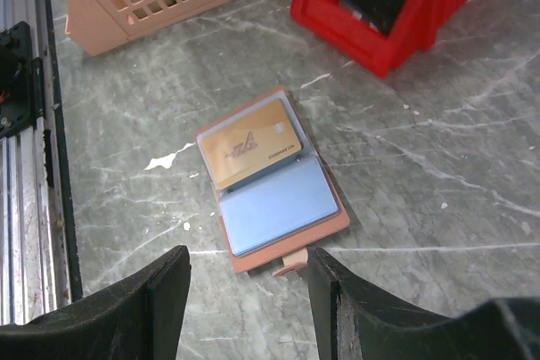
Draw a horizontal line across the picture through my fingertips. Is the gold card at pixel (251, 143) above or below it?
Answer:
In the picture, the gold card at pixel (251, 143) is above the fingertips.
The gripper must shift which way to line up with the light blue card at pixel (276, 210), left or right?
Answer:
Right for the light blue card at pixel (276, 210).
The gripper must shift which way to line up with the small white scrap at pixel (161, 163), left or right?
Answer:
Left for the small white scrap at pixel (161, 163).
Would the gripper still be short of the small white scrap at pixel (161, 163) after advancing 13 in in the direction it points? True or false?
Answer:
false
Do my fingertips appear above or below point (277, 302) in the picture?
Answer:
In the picture, the fingertips are above point (277, 302).
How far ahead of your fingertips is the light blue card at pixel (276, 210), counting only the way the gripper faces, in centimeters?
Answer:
I'd say 11 cm.
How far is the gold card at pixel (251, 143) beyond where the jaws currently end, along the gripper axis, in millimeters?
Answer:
171 mm or so.
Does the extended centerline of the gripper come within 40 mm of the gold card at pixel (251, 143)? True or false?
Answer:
false
